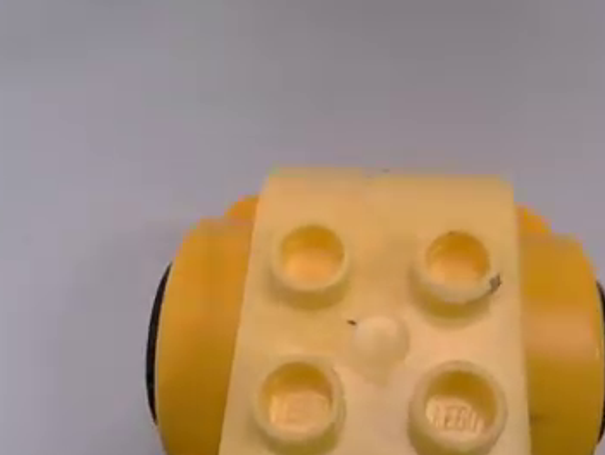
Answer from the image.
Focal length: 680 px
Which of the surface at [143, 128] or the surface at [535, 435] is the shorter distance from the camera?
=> The nearer one is the surface at [535, 435].
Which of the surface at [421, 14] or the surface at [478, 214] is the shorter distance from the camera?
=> The nearer one is the surface at [478, 214].
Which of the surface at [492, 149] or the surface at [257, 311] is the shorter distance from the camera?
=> The nearer one is the surface at [257, 311].
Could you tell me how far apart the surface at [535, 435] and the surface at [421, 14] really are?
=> approx 10.7cm
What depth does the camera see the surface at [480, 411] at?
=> Estimated at 6.9cm.
